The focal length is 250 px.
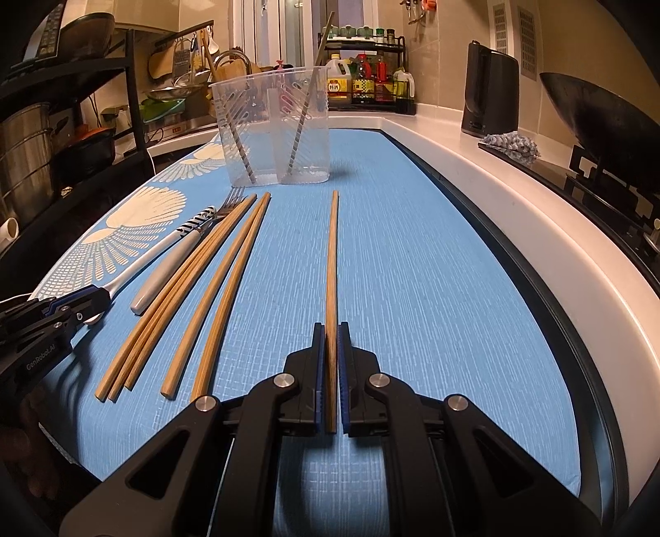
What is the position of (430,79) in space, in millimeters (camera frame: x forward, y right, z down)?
(695, 378, -721)

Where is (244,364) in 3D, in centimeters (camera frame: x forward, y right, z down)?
(11.8, -4.3, 4.8)

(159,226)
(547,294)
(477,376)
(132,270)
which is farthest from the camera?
(159,226)

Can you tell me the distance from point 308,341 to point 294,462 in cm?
6.4

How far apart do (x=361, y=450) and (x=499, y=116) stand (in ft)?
2.172

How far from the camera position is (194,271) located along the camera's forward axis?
0.171m

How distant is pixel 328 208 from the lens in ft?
0.832

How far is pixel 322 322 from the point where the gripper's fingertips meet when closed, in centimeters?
1.4

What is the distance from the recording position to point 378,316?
14.3 cm

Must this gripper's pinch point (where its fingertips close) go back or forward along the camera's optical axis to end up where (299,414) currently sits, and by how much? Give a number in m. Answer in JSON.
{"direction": "back", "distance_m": 0.064}

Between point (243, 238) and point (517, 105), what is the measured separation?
0.675 m

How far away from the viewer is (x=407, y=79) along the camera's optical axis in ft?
2.539

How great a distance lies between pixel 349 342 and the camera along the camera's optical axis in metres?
0.104

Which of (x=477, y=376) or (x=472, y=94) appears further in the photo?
(x=472, y=94)

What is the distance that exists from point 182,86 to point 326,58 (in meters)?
0.700

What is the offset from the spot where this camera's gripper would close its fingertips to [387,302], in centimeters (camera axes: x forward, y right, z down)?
(2.3, 3.4, -1.7)

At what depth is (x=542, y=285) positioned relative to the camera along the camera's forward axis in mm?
132

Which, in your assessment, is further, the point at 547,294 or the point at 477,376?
the point at 547,294

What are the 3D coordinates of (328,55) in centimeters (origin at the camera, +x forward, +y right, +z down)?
(87.1, -0.5, -100.5)

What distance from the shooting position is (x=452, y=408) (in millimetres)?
61

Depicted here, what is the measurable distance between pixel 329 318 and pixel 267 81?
0.928 feet

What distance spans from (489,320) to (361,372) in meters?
0.102

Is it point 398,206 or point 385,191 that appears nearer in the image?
point 398,206

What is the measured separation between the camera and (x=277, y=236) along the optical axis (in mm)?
213

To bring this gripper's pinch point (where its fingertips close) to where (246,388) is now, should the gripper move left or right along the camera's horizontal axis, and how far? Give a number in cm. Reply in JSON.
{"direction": "left", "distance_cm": 4.1}

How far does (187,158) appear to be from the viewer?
472 millimetres

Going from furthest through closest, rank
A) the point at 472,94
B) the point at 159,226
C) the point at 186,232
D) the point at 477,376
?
the point at 472,94, the point at 159,226, the point at 186,232, the point at 477,376
